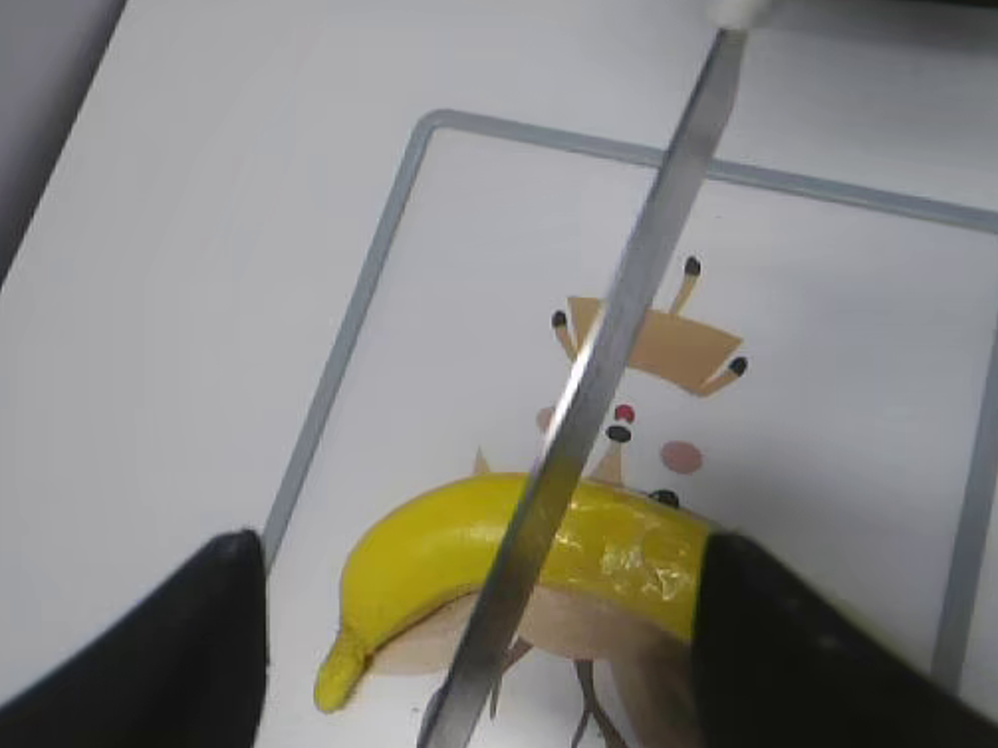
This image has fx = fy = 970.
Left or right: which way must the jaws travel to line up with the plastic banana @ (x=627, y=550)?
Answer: Right.
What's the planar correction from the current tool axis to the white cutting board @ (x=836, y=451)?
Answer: 11.2 cm to the right, then 6.2 cm down.
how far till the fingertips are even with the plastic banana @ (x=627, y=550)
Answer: 14.2 cm.
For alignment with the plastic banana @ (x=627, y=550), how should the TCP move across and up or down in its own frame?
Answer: 4.5 cm to the right, then 8.1 cm down.
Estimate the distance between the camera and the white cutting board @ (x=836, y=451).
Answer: 30.0 cm.
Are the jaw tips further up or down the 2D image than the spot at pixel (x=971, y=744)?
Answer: Up.
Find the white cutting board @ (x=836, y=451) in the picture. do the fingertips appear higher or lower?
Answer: Lower.
